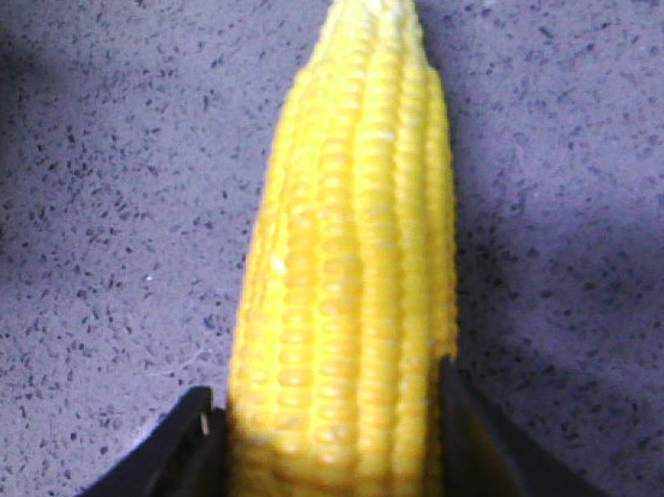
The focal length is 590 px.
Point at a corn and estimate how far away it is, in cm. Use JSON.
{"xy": [346, 327], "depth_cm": 10.0}
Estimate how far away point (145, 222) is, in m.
0.181
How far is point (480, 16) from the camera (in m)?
0.171
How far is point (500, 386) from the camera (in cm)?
14.7
